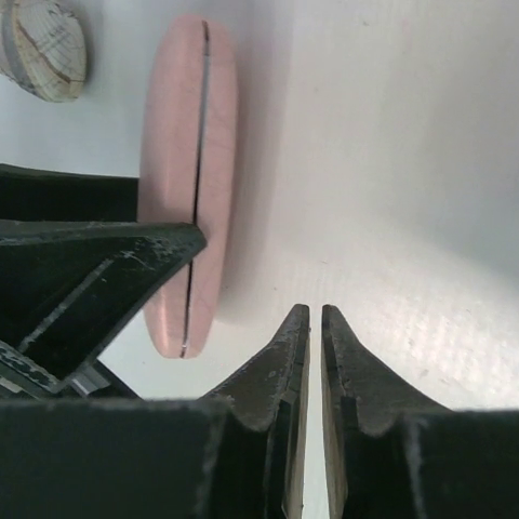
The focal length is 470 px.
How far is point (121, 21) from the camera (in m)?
0.274
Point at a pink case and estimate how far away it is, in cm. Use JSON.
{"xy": [187, 195], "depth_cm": 19.7}
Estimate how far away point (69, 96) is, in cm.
29.6
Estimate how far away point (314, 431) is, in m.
0.228
